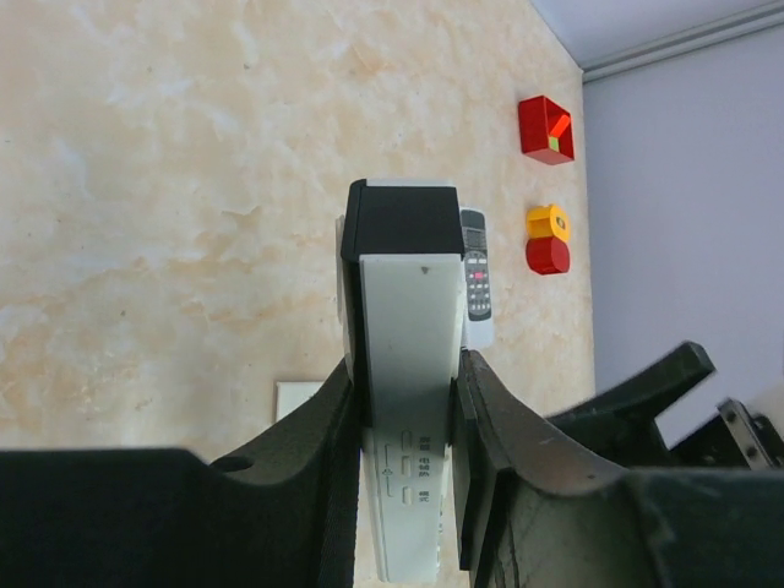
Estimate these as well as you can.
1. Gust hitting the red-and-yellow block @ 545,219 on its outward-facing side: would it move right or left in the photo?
Left.
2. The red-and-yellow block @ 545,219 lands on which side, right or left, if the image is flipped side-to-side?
Left.
